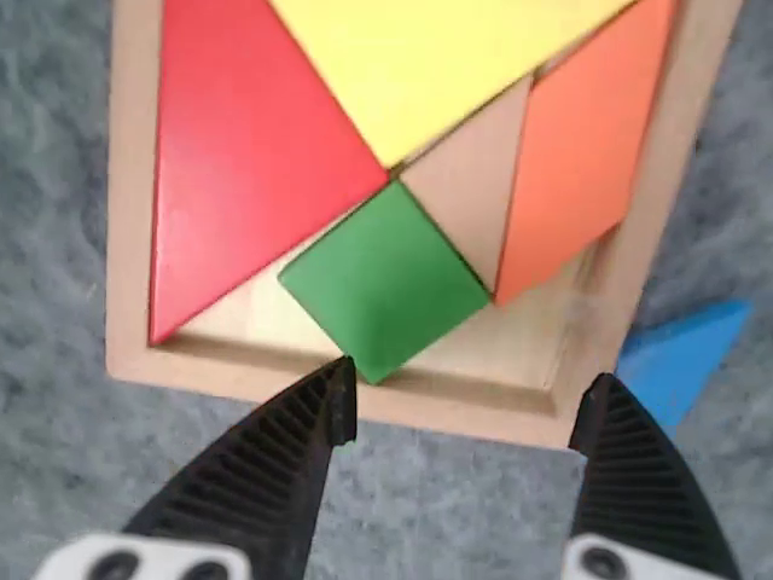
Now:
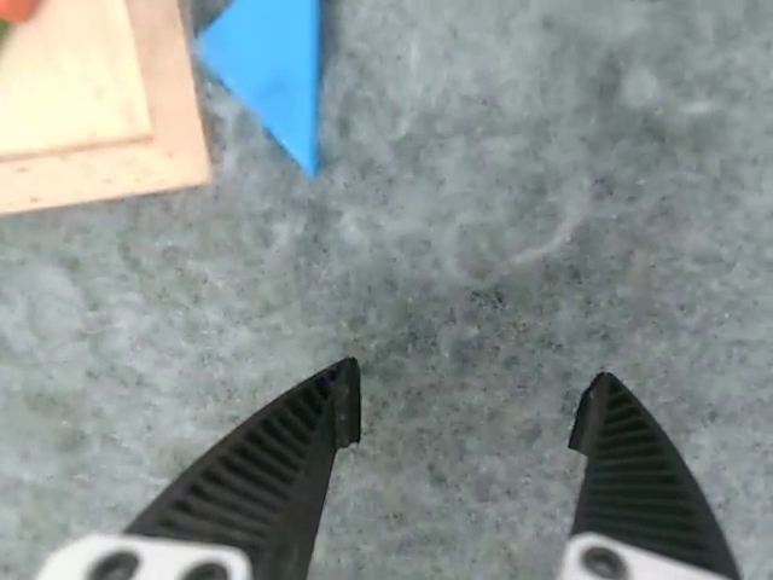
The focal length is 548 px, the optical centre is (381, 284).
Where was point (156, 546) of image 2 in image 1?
on the gripper
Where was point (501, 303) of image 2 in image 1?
hidden
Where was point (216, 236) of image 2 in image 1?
[549, 456]
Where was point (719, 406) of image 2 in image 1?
out of view
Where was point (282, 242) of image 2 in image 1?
hidden
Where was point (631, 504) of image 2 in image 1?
on the gripper
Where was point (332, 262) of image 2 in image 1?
hidden
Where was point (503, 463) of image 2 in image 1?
out of view
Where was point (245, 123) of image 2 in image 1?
hidden
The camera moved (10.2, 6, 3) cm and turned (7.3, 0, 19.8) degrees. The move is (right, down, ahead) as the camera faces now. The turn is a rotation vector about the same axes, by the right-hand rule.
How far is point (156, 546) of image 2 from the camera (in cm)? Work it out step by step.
In image 1: it moves with the camera, so can't triangulate
Depth ≈ 7.3 cm
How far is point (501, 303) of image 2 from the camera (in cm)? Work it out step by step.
In image 1: hidden, so can't triangulate
Depth ≈ 13.0 cm
